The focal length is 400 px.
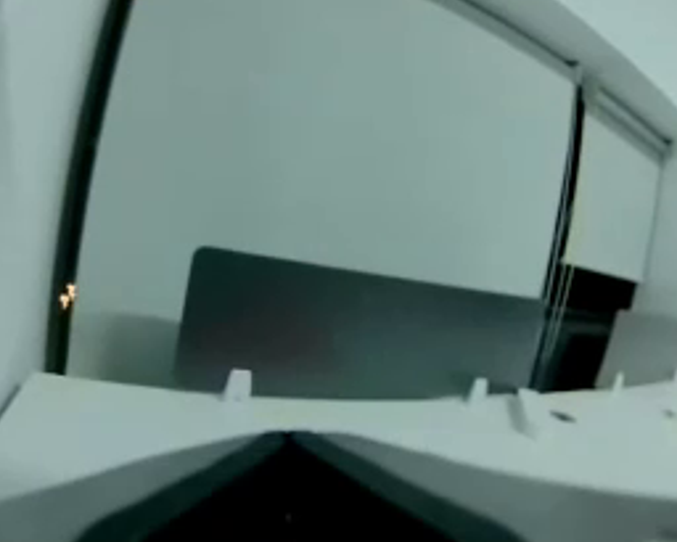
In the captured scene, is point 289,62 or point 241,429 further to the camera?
point 289,62

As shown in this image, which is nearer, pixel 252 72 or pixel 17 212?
pixel 17 212

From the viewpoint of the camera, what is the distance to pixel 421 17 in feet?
2.869

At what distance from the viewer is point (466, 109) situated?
0.976 m

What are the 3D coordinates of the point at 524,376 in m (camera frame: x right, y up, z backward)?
(0.457, -0.259, -0.950)

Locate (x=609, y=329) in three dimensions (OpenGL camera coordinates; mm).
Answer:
(1204, -268, -1655)

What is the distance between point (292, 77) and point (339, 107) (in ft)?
0.401

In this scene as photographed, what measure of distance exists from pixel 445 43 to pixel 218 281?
2.674ft

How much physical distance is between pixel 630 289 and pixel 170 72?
6.500 ft

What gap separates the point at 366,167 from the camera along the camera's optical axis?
2.877 ft

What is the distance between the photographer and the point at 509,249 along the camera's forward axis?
1.129 m

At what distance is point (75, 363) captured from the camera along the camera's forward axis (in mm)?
679

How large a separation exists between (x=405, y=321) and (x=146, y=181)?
55.7 centimetres

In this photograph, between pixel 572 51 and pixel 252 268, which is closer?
pixel 252 268

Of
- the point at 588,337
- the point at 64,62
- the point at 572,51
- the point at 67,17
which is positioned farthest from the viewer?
the point at 588,337

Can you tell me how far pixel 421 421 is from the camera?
736 millimetres

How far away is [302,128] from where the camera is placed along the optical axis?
31.32 inches

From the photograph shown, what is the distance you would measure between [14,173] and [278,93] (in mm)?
525

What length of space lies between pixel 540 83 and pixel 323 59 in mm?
715

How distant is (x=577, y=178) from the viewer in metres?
1.294

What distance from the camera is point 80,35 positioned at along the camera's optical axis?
20.76 inches

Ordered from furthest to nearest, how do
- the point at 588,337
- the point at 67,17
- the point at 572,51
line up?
the point at 588,337 > the point at 572,51 > the point at 67,17

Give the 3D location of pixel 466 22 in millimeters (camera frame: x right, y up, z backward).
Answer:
(358, 643, -936)
